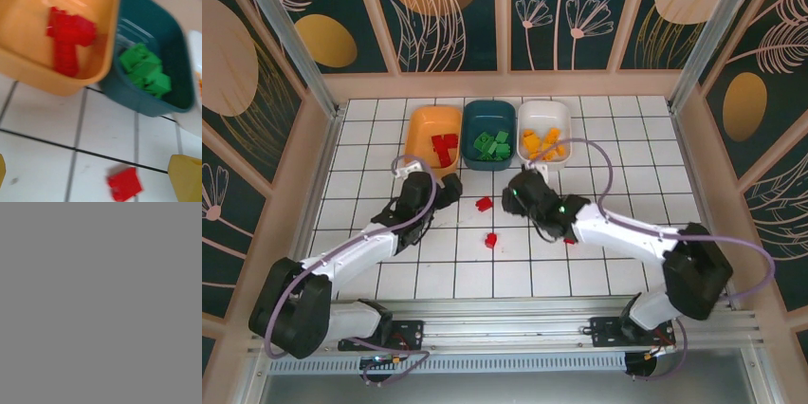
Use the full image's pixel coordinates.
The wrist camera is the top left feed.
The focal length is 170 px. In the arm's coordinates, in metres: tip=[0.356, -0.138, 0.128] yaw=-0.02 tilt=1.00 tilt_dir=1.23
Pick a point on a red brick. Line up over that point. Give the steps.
Red brick: pixel (125, 183)
Spot straight below the gripper: (39, 174)
Gap right in the picture ≈ 0.107 m
Gap up in the picture ≈ -0.010 m
Picture right, in the arm's axes = (cos(yaw), sin(yaw)) = (cos(-0.02), sin(-0.02)) = (1.000, -0.020)
Picture up, in the arm's axes = (-sin(yaw), cos(yaw)) = (0.020, 1.000)
Move = gap right × picture right + gap up × picture up = 0.107 × (1.000, -0.020) + (-0.010) × (0.020, 1.000) = (0.107, -0.012) m
Goal = tip + move = (0.356, -0.138) + (0.107, -0.012) = (0.463, -0.150) m
Length of the move = √(0.107² + (-0.012)²) = 0.108 m
Lined up before moving (within 0.02 m)? 0.108 ≥ 0.02, so no
